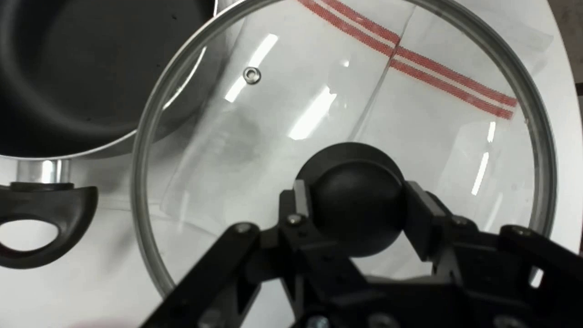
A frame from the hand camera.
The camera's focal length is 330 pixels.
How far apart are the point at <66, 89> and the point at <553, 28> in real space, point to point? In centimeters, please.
51.5

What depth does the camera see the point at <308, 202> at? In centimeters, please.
14.2

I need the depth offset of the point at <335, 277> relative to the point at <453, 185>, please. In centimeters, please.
-27.1

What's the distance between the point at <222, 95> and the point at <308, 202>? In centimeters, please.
23.5

